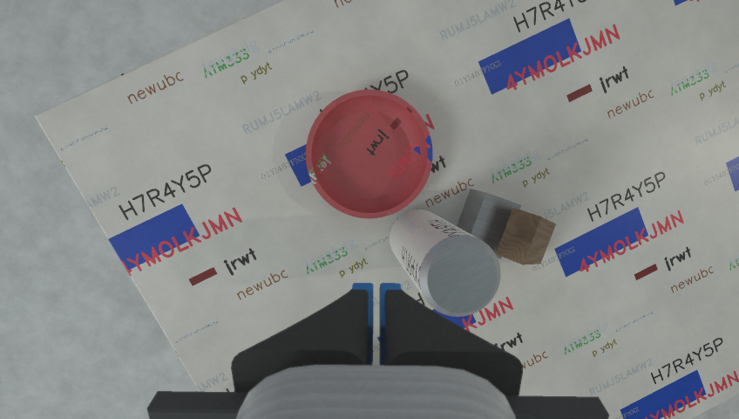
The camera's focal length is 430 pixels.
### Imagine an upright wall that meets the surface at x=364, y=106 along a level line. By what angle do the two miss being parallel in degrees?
44 degrees

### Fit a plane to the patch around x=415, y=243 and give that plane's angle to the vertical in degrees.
0 degrees

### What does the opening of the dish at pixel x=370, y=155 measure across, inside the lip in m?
0.099 m

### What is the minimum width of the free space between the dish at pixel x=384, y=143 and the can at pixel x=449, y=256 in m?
0.008 m

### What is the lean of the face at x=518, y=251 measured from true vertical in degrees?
50 degrees

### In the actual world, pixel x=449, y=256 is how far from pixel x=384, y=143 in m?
0.151 m

